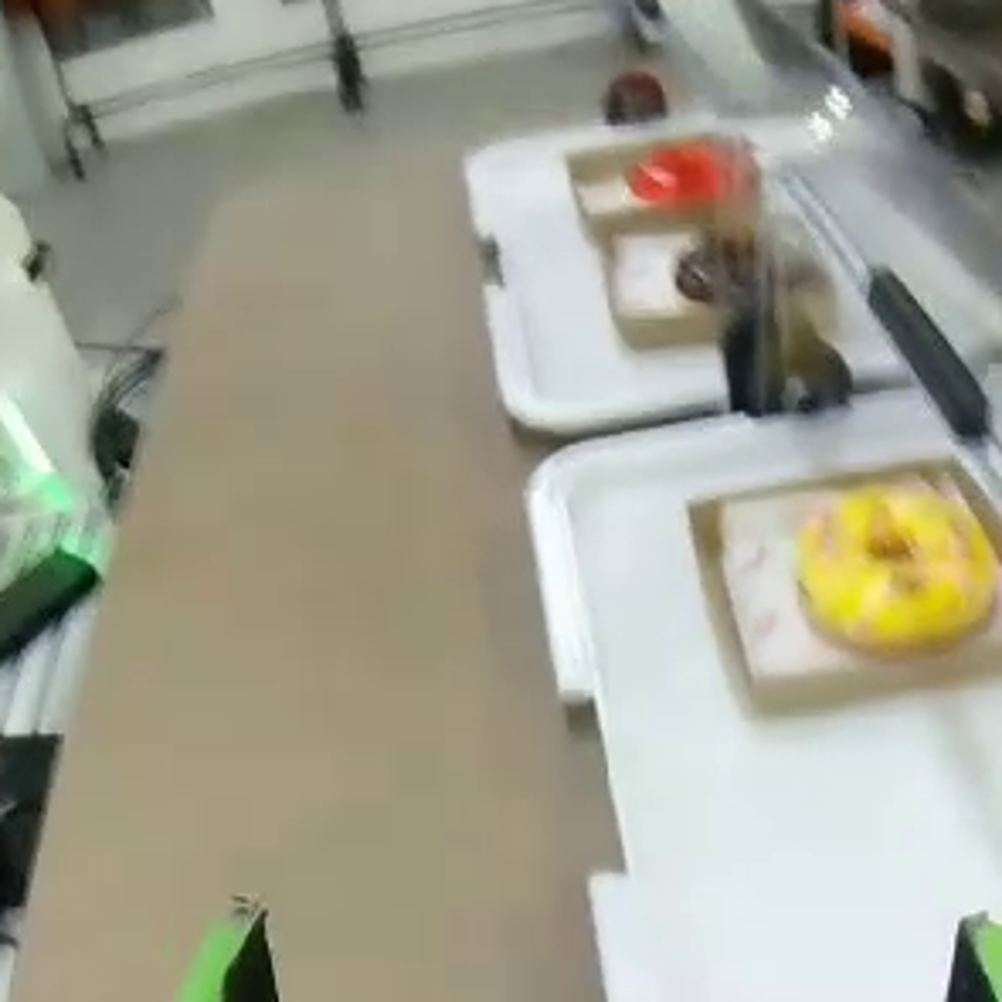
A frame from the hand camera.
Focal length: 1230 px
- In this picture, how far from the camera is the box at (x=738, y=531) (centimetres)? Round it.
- 60 cm
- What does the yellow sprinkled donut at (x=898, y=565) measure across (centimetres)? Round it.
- 9 cm
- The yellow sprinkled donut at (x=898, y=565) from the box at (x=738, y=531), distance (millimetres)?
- 93 mm
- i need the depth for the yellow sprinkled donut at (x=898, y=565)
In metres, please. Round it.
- 0.53 m
